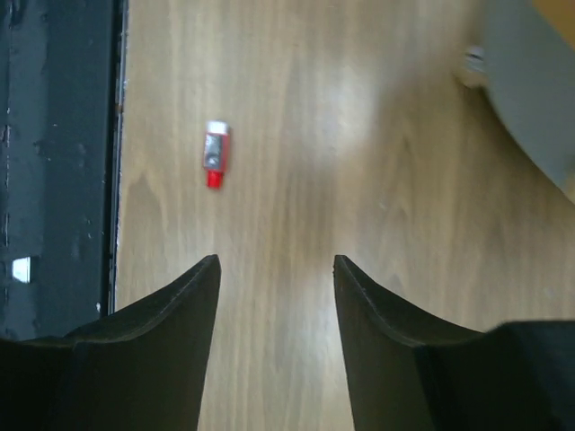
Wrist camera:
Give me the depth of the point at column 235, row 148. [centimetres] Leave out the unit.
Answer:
22.9
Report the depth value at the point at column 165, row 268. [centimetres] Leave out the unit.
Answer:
23.3
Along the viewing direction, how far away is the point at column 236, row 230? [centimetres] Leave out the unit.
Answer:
23.3
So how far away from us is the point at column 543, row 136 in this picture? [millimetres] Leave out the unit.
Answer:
191
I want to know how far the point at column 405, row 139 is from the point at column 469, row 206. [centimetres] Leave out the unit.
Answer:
6.2
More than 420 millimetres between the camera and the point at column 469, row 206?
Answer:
no
